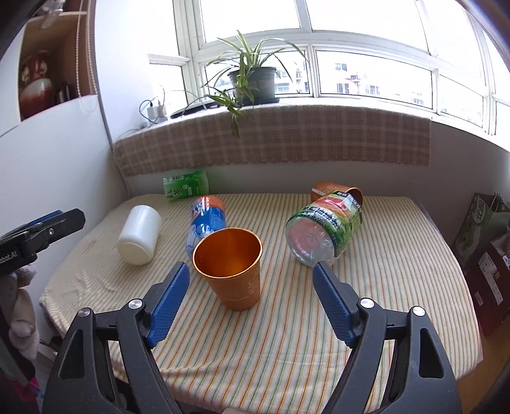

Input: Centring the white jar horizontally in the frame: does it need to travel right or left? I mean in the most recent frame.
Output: right
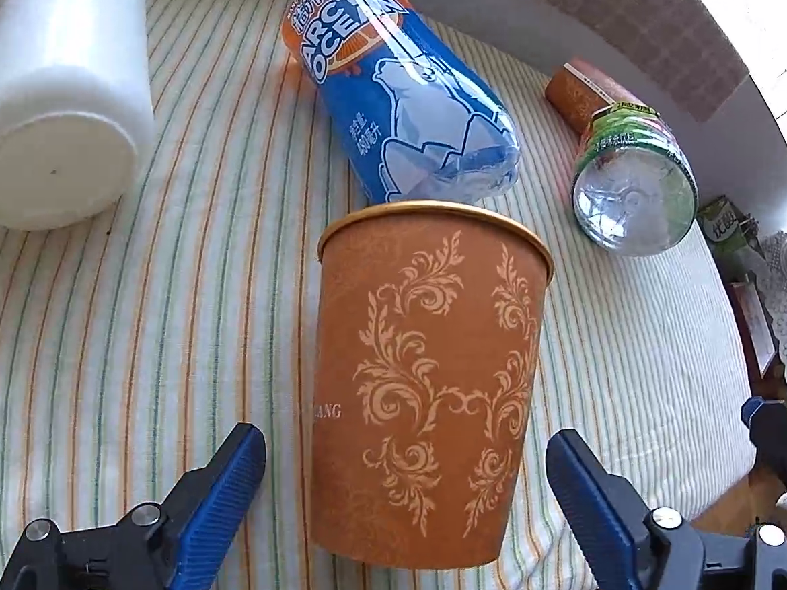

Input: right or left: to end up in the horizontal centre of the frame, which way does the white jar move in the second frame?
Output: right
